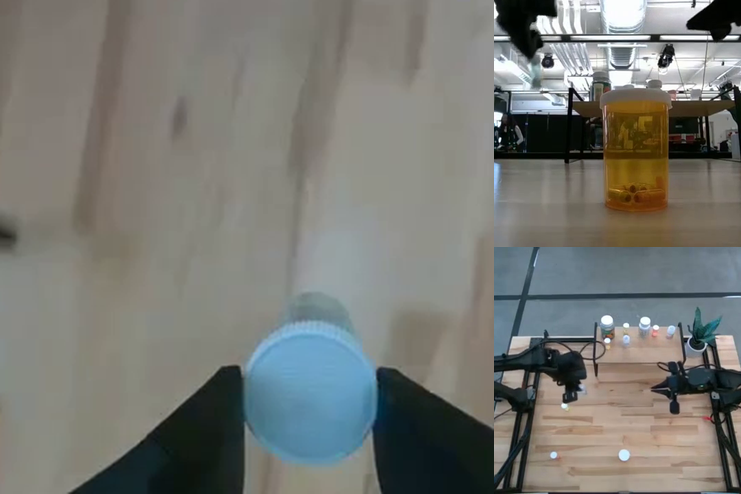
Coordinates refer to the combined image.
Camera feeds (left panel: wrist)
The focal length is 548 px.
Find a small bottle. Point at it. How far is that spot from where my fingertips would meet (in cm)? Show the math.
Where the fingertips would meet: pixel (309, 391), depth ≈ 11.0 cm
Small bottle: pixel (309, 393), depth ≈ 10.0 cm
Forward = object depth - fingertip depth = 10.0 - 11.0 = -1.0 cm
Right of the fingertips ≈ -0.1 cm
Down from the fingertips ≈ -0.1 cm
Total distance = √(forward² + right² + down²) = √((-1.0)² + (-0.1)² + (-0.1)²) = 1.0 cm
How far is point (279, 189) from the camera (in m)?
0.29
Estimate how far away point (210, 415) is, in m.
0.08
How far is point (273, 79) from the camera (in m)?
0.30
